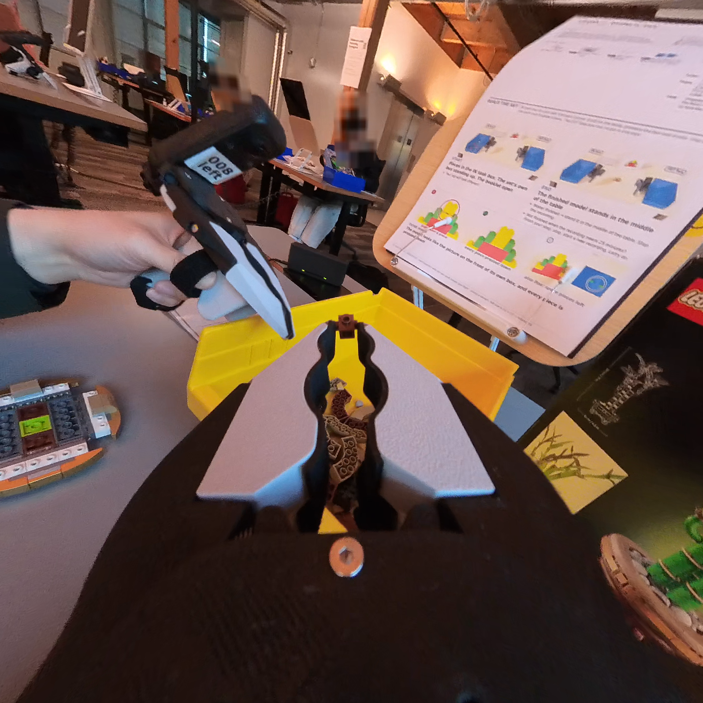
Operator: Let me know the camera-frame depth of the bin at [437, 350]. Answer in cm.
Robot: The depth is 40.9 cm.
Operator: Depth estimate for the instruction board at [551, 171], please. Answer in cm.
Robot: 34.8 cm.
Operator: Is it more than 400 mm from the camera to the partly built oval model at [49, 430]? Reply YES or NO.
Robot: NO
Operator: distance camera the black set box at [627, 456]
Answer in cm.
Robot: Roughly 21.9 cm.
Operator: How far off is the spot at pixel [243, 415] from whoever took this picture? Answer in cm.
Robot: Somewhere near 8.4 cm.
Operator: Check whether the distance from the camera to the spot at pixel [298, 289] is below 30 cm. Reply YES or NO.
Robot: NO
